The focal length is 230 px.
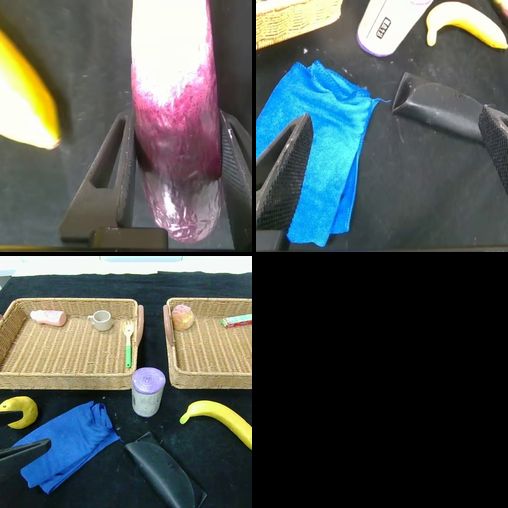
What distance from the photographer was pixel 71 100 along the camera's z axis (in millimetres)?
140

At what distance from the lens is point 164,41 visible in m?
0.09

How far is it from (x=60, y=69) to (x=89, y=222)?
88 mm

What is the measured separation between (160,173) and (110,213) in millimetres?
36

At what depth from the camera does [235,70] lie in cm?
11.6

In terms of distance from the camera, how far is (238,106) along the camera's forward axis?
125 mm

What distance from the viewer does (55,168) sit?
0.550ft

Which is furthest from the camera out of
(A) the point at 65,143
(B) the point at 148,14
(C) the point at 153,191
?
(A) the point at 65,143

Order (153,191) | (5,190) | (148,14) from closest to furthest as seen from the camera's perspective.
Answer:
1. (148,14)
2. (153,191)
3. (5,190)

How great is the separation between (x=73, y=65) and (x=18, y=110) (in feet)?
0.12

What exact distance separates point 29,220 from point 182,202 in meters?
0.15

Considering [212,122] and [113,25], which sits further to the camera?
[113,25]

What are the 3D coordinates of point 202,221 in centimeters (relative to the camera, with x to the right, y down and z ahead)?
(3.9, 4.9, 11.1)

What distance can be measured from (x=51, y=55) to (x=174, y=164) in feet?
0.28

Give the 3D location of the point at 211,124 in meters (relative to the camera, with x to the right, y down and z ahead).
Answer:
(0.038, 0.000, 0.096)

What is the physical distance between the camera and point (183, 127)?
3.66 inches

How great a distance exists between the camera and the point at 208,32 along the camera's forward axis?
0.283ft

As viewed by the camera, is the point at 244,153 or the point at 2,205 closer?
the point at 244,153

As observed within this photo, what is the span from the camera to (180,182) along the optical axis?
10.2cm

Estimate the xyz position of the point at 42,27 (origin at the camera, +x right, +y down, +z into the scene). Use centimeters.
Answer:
(-4.2, -5.0, 12.2)

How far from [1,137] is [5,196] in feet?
0.18

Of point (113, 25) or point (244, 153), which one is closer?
point (244, 153)

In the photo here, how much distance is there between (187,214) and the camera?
108mm
